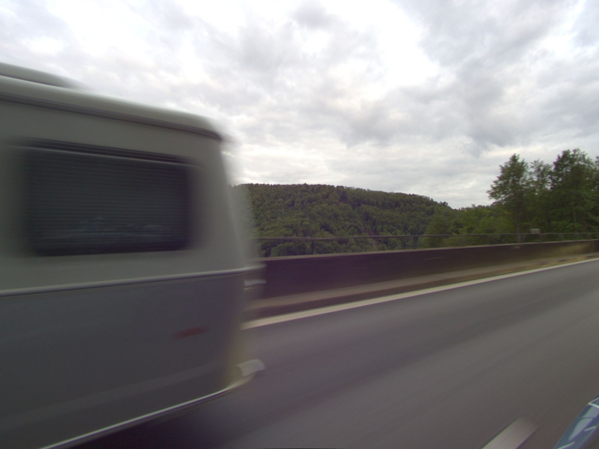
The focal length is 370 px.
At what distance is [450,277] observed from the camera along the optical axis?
31.9 feet

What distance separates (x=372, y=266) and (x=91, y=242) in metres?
7.57

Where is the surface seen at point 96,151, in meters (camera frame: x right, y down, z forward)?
(-1.02, -0.35, 1.86)

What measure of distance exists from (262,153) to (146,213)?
0.88 meters

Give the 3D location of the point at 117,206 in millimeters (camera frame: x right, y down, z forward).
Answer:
(-933, -89, 1914)

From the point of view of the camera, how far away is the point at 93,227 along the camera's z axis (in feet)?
6.02

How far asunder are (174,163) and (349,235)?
6723 millimetres

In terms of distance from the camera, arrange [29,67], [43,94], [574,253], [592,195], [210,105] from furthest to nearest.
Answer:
1. [592,195]
2. [574,253]
3. [210,105]
4. [29,67]
5. [43,94]

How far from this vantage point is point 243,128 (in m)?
2.45

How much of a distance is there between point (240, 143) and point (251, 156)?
106 mm

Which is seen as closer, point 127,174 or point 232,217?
point 127,174

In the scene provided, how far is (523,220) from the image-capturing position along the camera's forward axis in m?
76.6

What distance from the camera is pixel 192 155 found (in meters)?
2.17

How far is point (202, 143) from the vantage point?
2.23m

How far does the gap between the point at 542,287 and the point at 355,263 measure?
459 centimetres

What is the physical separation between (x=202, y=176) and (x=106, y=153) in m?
0.56

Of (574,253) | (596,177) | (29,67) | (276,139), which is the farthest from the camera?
(596,177)

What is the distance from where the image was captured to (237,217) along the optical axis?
241 cm

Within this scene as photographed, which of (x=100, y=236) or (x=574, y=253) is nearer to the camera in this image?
(x=100, y=236)

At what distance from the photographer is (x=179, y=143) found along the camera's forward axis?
2.15 meters

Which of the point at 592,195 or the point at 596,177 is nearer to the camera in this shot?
the point at 592,195

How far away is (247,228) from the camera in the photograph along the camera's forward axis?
2.45 metres

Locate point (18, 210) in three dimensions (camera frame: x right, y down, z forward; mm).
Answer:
(-1237, -62, 1643)
